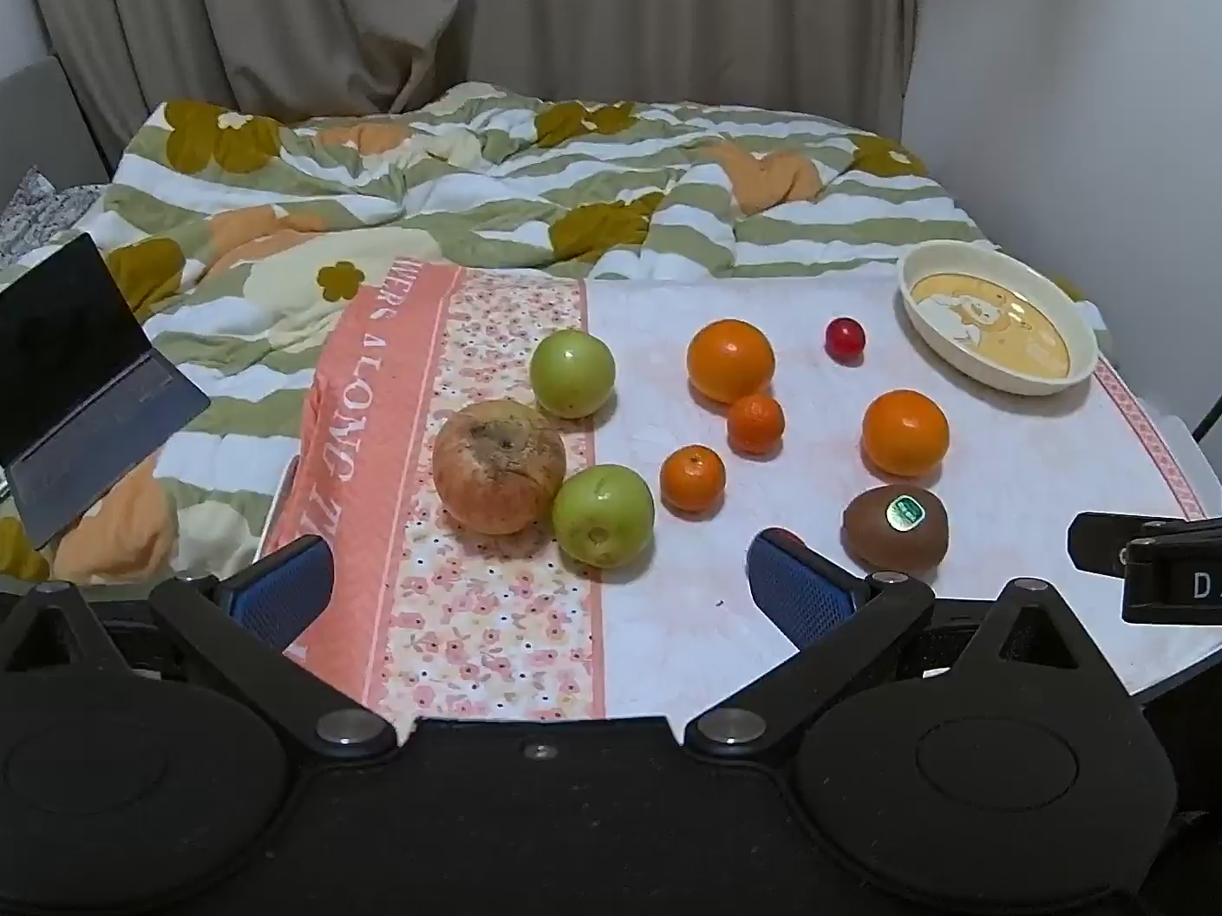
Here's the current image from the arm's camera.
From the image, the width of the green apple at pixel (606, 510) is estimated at 5 centimeters.
